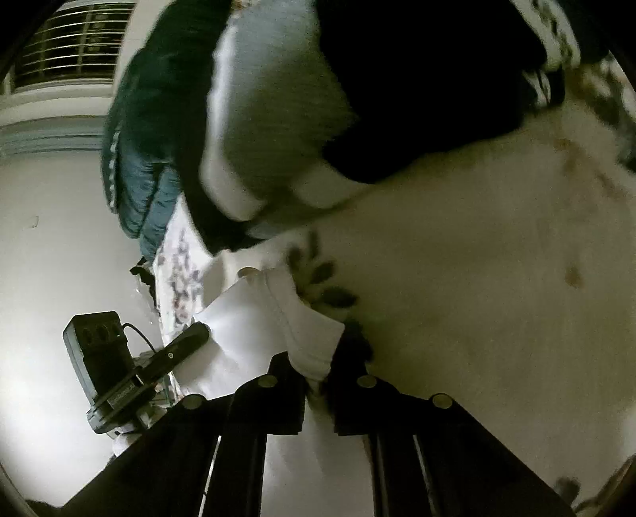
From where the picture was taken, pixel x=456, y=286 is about 7.7 cm away.
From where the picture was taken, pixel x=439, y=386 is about 7.8 cm away.
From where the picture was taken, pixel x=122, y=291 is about 135.8 cm away.
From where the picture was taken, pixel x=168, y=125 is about 23.4 cm away.
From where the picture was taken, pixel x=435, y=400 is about 6.3 cm away.
